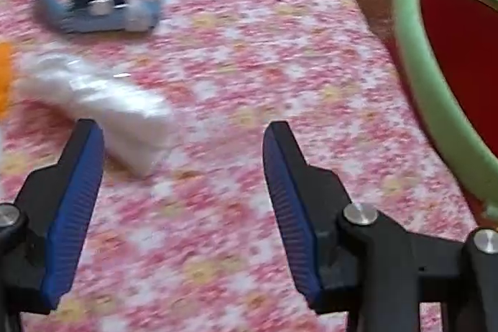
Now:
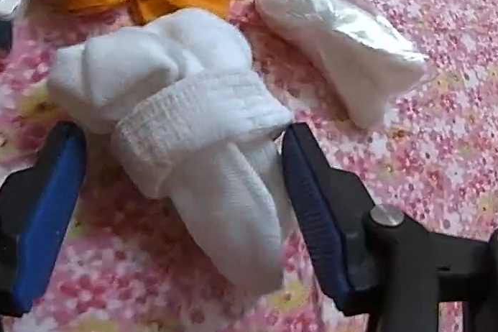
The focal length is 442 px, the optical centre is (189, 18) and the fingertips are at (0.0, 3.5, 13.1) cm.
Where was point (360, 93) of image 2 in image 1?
[125, 148]
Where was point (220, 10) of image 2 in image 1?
out of view
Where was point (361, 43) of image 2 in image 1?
[107, 108]
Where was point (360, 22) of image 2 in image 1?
[104, 91]
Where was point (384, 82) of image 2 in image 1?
[141, 136]
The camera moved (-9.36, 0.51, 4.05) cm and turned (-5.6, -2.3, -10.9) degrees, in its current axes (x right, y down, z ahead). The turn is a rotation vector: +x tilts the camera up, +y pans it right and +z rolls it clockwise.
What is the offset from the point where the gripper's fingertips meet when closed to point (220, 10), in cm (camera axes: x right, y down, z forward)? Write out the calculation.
Same point in image 1: out of view, so can't triangulate
Depth by eye ~ 15.1 cm
Right of the camera = (x - centre x) * depth / focal length = (220 - 189) * 15.1 / 442 = 1.1 cm
Down from the camera = (y - centre y) * depth / focal length = (10 - 18) * 15.1 / 442 = -0.3 cm
Offset = (right, down, depth) - fingertips = (1.1, -0.3, 15.1) - (0.0, 3.5, 13.1) = (1.1, -3.8, 2.0) cm
Would the fingertips close on that exact spot? no
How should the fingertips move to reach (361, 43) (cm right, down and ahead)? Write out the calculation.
Same point in image 1: (107, 108)
Lens distortion: small
Corrected for the turn = (107, 108) rotated by (5.6, 2.3, 10.9) degrees = (115, 49)
Disparity in x = 115 - 361 = -246 px
Pixels from centre = 115 - 189 = -74 px
Depth = (focal length * move right - pixels from centre * move ahead) / disparity = (442 * (-9.36) - (-74) * 4.05) / (-246) = (-4137.12 - (-299.7)) / (-246) = -3837.42 / (-246) = 15.6 cm
Right of the camera ~ 6.4 cm
Down from the camera ~ 0.9 cm
Offset = (right, down, depth) - fingertips = (6.4, 0.9, 15.6) - (0.0, 3.5, 13.1) = (6.4, -2.6, 2.5) cm
Would the fingertips close on that exact spot? no
